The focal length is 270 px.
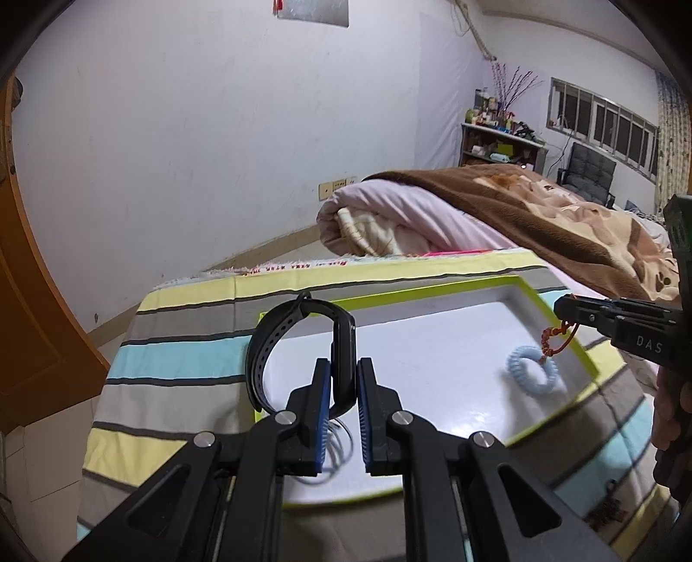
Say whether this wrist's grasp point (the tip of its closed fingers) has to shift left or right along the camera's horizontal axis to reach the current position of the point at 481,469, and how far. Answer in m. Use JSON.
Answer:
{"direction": "right", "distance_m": 0.034}

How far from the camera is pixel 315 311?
0.141m

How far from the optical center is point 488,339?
22.8 centimetres

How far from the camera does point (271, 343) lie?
0.448 feet

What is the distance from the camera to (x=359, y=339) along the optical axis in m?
0.231

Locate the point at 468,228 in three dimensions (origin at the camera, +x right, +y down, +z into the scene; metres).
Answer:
(0.240, -0.130, 0.455)

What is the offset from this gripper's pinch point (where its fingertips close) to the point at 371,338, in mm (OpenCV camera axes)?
(26, 2, 101)

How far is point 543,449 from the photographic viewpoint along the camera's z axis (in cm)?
13.7

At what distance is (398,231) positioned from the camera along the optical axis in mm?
535

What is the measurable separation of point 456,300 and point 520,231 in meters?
0.418

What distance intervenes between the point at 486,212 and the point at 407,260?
1.104ft

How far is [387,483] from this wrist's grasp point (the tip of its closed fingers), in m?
0.088

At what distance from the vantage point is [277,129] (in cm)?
95.0

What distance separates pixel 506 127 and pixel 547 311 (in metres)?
2.441

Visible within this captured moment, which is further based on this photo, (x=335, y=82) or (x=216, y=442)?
(x=335, y=82)

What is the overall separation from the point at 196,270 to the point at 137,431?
3.425 feet

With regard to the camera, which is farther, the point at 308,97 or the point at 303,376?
the point at 308,97

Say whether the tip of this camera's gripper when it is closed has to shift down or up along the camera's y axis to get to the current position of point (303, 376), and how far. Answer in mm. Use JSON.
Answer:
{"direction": "down", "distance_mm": 28}

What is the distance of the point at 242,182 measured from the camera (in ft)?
3.243

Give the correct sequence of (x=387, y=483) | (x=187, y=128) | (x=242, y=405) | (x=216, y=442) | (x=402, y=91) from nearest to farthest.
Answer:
(x=216, y=442) → (x=387, y=483) → (x=242, y=405) → (x=187, y=128) → (x=402, y=91)

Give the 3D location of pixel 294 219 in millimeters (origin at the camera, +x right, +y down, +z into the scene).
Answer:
(-234, -382, 1262)

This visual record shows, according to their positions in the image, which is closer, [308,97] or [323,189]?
[308,97]

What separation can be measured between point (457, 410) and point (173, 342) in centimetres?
26.3

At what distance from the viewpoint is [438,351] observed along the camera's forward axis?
8.63 inches

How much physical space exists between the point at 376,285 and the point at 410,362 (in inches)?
4.14

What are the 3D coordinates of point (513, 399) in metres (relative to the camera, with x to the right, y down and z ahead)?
(0.142, 0.084, 0.175)

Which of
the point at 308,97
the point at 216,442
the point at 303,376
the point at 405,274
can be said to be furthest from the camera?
the point at 308,97
